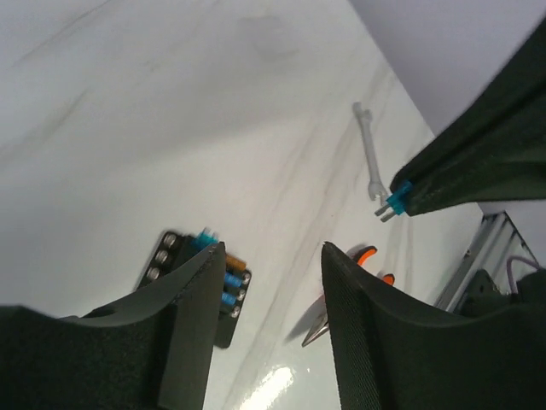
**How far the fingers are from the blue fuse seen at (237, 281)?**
123mm.

